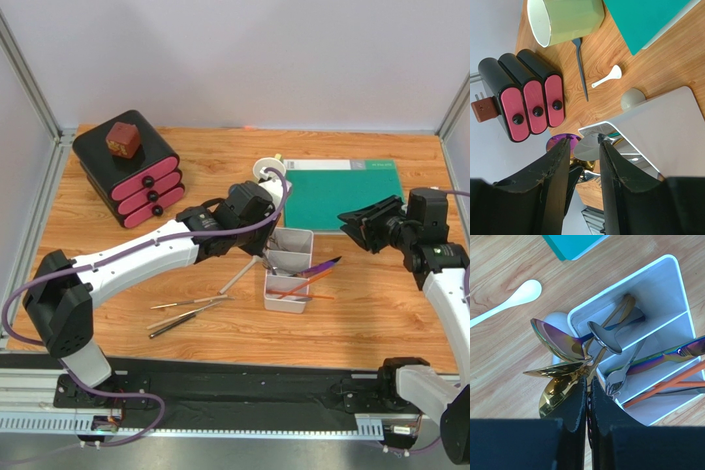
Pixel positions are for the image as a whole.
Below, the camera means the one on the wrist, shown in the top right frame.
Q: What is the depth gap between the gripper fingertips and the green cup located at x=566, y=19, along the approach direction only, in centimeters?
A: 22.9 cm
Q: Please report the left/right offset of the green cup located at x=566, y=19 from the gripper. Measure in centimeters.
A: 2.6 cm left
